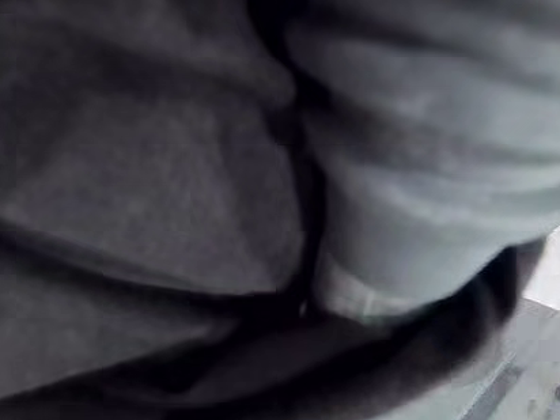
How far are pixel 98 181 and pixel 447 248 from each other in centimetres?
5.3

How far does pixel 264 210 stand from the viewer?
6.8cm

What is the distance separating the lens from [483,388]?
0.915 feet

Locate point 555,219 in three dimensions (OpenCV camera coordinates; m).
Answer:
(0.045, 0.002, 0.066)

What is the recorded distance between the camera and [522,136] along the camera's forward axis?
2.09 inches

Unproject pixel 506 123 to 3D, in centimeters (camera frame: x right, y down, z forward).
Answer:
(2.9, -1.1, 5.2)

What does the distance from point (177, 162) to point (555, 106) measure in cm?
5.2

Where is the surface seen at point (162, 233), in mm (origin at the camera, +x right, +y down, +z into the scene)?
(-18, 4, 63)

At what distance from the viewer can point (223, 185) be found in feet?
0.213

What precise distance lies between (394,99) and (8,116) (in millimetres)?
52

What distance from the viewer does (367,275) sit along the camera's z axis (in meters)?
0.070

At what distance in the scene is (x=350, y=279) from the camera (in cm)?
7.2

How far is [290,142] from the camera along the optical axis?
0.221 ft

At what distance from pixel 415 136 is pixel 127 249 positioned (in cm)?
4.4

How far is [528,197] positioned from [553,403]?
30.0cm

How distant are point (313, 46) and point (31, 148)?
0.134 ft

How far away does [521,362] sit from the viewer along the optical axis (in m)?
0.324

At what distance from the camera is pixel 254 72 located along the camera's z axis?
0.063 m
